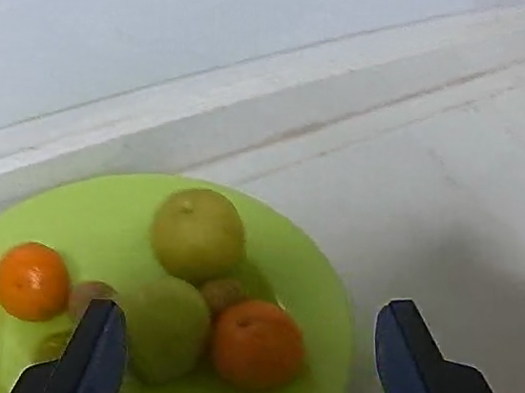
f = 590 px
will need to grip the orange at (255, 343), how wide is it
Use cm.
4.1 cm.
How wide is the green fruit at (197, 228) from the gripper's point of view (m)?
0.047 m.
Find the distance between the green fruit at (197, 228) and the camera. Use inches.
11.4 in.
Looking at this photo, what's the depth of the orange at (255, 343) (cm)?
24.5 cm.
